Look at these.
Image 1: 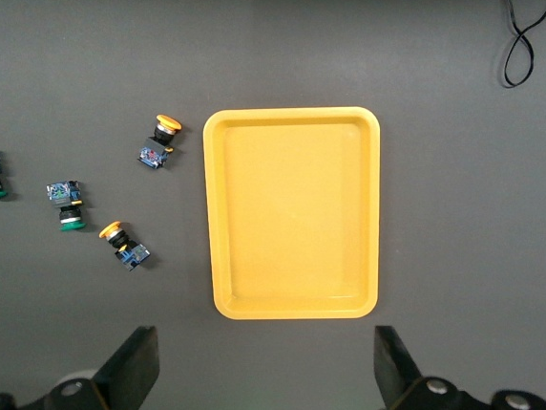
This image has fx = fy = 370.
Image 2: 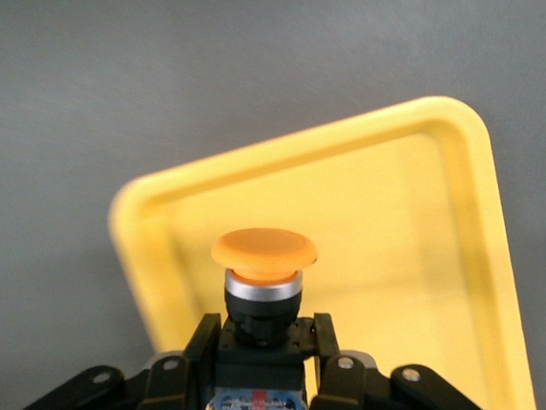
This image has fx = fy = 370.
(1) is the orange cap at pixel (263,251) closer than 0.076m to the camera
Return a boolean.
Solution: False
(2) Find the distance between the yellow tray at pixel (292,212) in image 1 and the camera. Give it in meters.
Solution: 0.602
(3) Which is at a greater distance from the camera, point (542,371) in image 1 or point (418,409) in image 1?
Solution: point (542,371) in image 1
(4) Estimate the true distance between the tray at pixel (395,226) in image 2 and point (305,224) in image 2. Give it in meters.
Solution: 0.069
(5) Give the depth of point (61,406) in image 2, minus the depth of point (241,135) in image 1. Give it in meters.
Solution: -0.491
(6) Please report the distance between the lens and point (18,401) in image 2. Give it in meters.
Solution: 0.348
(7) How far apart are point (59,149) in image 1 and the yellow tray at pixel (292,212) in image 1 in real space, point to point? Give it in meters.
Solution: 0.397
